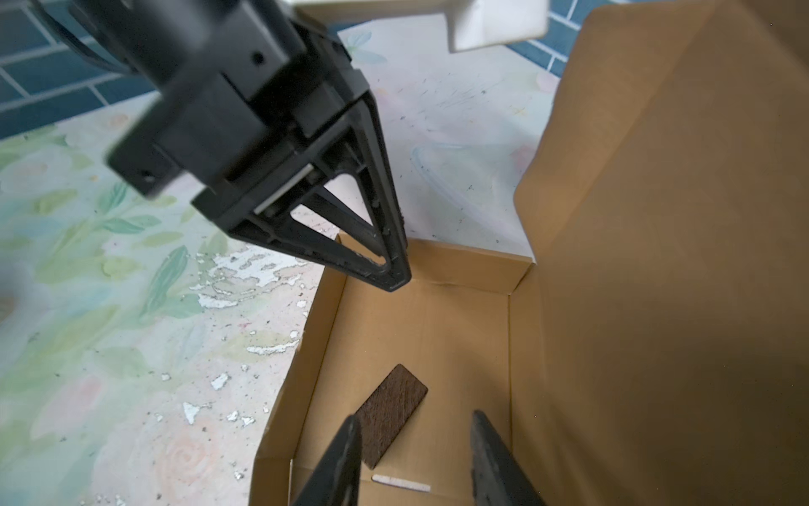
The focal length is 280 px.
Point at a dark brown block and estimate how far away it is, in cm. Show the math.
Position in the image: (386, 410)
Edge pixels: (365, 401), (401, 427)
Apparent span = √((401 − 365)² + (427 − 401)²) = 44 px
Actual span ≈ 3.1 cm
Distance = focal length × actual span ÷ apparent span = 280 × 3.1 ÷ 44 = 19.7 cm
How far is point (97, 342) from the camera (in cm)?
22.9
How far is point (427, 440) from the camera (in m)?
0.203
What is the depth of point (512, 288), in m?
0.248
